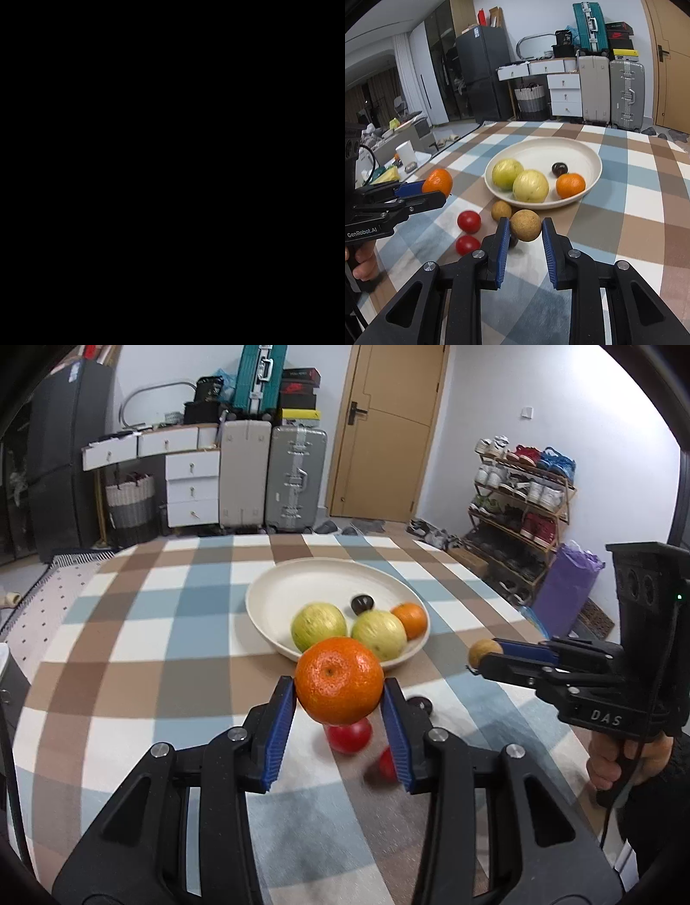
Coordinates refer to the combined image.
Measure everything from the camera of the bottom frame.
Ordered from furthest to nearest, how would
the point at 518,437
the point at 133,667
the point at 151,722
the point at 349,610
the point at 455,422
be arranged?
the point at 455,422, the point at 518,437, the point at 349,610, the point at 133,667, the point at 151,722

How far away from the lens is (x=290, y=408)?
4.131 ft

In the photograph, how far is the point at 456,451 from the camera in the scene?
1.803 metres

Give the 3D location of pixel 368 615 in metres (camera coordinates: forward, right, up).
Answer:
(0.228, 0.026, 0.000)

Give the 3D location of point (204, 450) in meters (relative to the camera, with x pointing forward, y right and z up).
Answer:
(1.158, -0.757, 0.941)

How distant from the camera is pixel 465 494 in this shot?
1818mm

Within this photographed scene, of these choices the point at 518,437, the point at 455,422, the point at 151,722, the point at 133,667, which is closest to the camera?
the point at 151,722

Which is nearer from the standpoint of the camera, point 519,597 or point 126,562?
point 126,562

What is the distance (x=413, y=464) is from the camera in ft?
6.837

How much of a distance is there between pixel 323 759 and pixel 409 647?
141 mm

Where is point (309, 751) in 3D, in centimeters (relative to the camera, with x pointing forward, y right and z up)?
(16.8, -2.0, -9.5)

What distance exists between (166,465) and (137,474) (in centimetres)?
36.4

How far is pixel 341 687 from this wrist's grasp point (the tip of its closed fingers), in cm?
2.4

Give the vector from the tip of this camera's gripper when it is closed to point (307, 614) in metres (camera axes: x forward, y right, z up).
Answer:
(0.086, -0.025, 0.036)

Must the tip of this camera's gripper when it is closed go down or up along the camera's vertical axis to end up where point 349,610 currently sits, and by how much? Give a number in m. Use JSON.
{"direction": "up", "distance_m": 0.042}

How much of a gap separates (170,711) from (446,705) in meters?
0.234

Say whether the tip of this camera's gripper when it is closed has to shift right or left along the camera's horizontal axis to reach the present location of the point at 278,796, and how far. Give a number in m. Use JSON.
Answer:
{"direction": "left", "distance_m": 0.037}

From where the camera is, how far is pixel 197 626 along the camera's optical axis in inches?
9.80

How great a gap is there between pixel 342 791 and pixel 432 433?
2672 millimetres

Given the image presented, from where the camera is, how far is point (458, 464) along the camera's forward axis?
182.0 cm

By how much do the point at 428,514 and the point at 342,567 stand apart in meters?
2.311

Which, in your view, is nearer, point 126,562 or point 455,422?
point 126,562

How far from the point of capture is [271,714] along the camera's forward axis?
0.091 m

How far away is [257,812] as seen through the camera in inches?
4.93

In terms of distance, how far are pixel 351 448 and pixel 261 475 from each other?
898mm

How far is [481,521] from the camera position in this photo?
162.7 centimetres

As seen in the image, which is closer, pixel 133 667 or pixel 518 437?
pixel 133 667
